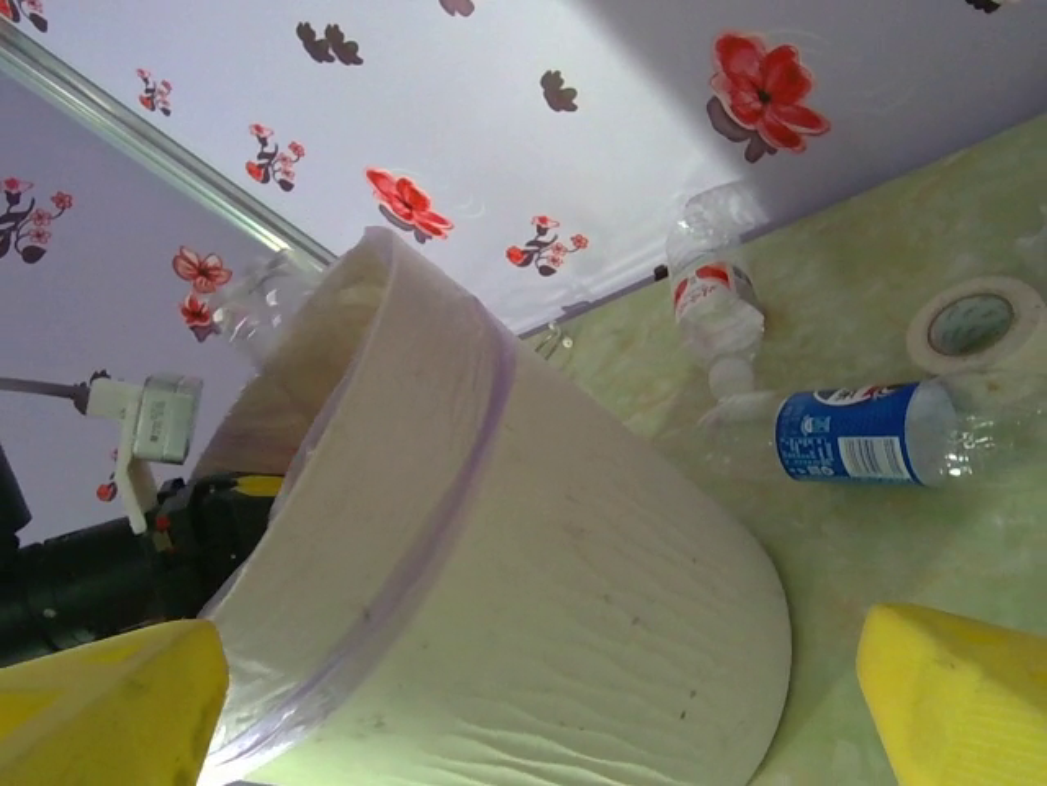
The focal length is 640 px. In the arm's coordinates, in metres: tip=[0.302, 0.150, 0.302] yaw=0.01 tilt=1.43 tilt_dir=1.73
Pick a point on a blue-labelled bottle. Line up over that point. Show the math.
Blue-labelled bottle: pixel (867, 434)
Where the gripper would land: below the picture
Error right in the picture ≈ 0.024 m
Error up in the picture ≈ 0.205 m
Picture right, in the arm's axes = (cos(yaw), sin(yaw)) = (cos(0.01), sin(0.01)) = (1.000, 0.010)
Picture up, in the arm's axes = (-sin(yaw), cos(yaw)) = (-0.010, 1.000)
Move = error right * picture right + error up * picture up = 0.024 * (1.000, 0.010) + 0.205 * (-0.010, 1.000) = (0.022, 0.205) m
New position = tip + move = (0.302, 0.150) + (0.022, 0.205) = (0.324, 0.355) m
Length of the move = sqrt(0.022^2 + 0.205^2) = 0.206 m
Lined up before moving (within 0.02 m)? 0.206 >= 0.02, so no
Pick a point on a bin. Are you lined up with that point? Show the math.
Bin: pixel (539, 606)
Where the gripper would land: below the picture
Error right in the picture ≈ -0.097 m
Error up in the picture ≈ 0.101 m
Picture right, in the arm's axes = (cos(yaw), sin(yaw)) = (cos(0.01), sin(0.01)) = (1.000, 0.010)
Picture up, in the arm's axes = (-sin(yaw), cos(yaw)) = (-0.010, 1.000)
Move = error right * picture right + error up * picture up = -0.097 * (1.000, 0.010) + 0.101 * (-0.010, 1.000) = (-0.098, 0.100) m
New position = tip + move = (0.302, 0.150) + (-0.098, 0.100) = (0.204, 0.250) m
Length of the move = sqrt((-0.098)^2 + 0.100^2) = 0.140 m
Lined up (within 0.02 m)? 0.140 >= 0.02, so no
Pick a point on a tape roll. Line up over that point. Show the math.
Tape roll: pixel (979, 320)
Where the gripper would land: below the picture
Error right in the picture ≈ 0.103 m
Error up in the picture ≈ 0.251 m
Picture right, in the arm's axes = (cos(yaw), sin(yaw)) = (cos(0.01), sin(0.01)) = (1.000, 0.010)
Picture up, in the arm's axes = (-sin(yaw), cos(yaw)) = (-0.010, 1.000)
Move = error right * picture right + error up * picture up = 0.103 * (1.000, 0.010) + 0.251 * (-0.010, 1.000) = (0.100, 0.252) m
New position = tip + move = (0.302, 0.150) + (0.100, 0.252) = (0.402, 0.402) m
Length of the move = sqrt(0.100^2 + 0.252^2) = 0.271 m
Lined up before moving (within 0.02 m)? 0.271 >= 0.02, so no
